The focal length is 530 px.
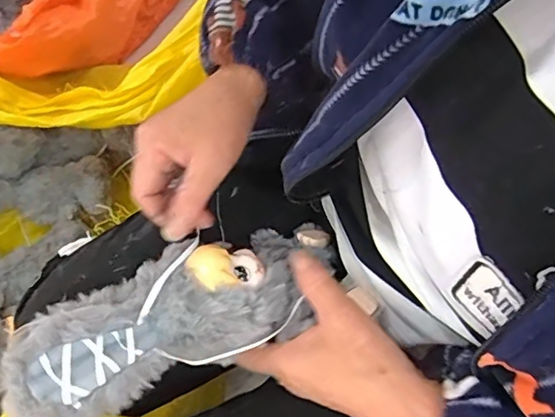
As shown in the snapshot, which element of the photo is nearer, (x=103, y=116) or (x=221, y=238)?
(x=221, y=238)

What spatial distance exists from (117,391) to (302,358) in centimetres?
10.9

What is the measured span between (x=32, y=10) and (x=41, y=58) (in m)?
0.064

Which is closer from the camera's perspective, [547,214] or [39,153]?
[547,214]

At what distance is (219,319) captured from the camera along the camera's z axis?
311 millimetres

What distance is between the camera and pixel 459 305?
0.253 metres

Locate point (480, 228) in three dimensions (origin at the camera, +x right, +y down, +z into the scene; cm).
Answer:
(8.6, 0.8, 22.7)

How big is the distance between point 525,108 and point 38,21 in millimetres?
641

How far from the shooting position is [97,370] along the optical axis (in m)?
0.292

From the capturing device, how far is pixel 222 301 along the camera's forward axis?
0.313m

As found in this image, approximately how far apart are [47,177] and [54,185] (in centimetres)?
1.7

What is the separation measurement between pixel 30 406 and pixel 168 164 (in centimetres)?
16.3

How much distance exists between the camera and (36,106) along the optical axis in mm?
694

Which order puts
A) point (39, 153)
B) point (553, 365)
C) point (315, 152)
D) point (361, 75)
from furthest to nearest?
point (39, 153), point (315, 152), point (361, 75), point (553, 365)

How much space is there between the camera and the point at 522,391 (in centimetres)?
23.6

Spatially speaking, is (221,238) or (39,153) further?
(39,153)

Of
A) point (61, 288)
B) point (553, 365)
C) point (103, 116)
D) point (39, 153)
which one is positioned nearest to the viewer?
point (553, 365)

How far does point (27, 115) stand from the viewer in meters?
0.685

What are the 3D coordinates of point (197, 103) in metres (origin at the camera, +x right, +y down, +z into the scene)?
(-0.051, -0.067, 0.341)

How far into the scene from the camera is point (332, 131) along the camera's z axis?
279 millimetres

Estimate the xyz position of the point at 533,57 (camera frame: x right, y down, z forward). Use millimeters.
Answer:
(100, -59, 212)

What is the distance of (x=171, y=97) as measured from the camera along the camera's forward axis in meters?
0.640

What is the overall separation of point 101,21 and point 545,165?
71.0 cm
